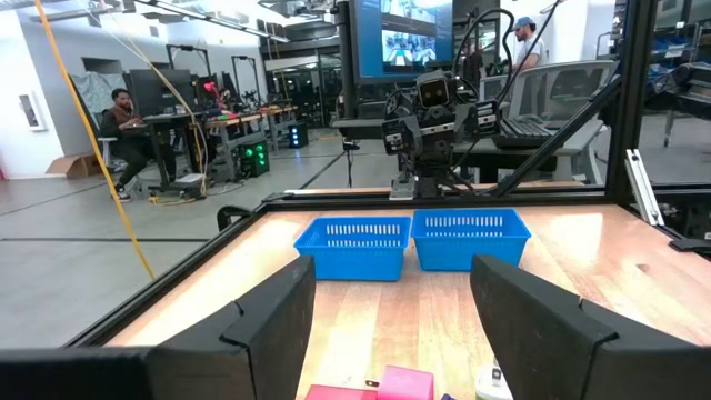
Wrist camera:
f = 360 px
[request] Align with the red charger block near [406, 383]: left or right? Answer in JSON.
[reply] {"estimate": "right"}
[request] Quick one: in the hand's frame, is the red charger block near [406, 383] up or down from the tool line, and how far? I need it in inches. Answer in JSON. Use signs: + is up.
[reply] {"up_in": -6.9}
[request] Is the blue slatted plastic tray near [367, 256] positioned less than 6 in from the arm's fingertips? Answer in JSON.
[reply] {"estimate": false}
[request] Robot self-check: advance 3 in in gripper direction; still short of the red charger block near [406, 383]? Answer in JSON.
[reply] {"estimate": true}
